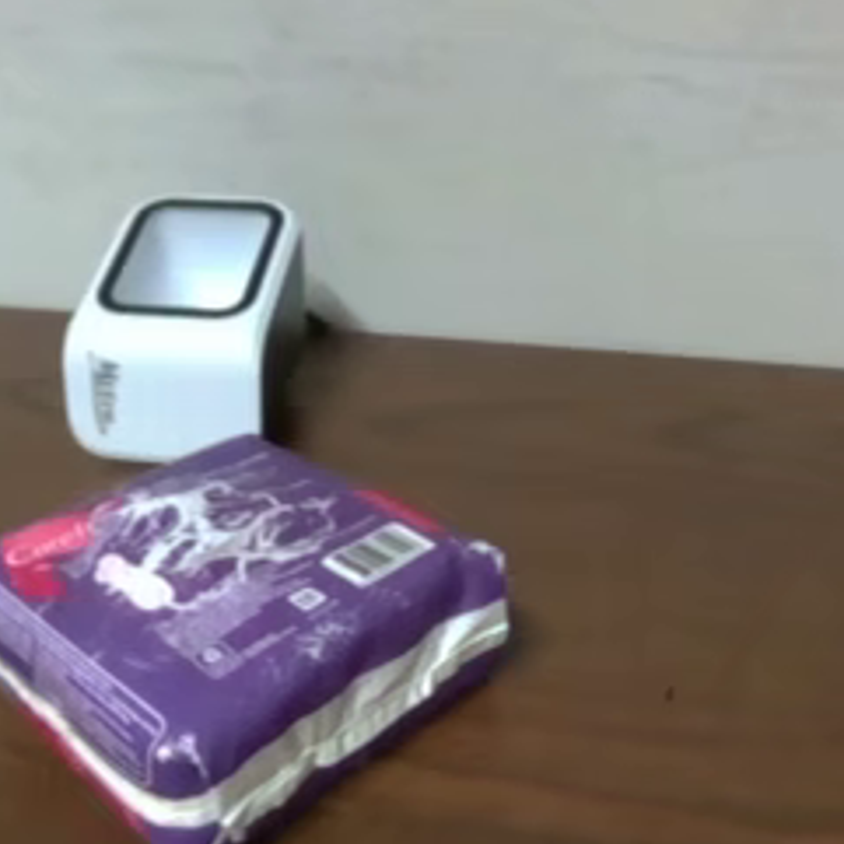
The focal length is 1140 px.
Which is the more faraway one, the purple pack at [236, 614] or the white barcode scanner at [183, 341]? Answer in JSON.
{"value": "white barcode scanner"}
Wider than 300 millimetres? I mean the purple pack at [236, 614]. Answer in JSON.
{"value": false}
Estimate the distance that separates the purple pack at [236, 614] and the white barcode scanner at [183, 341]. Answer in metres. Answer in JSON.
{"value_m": 0.193}
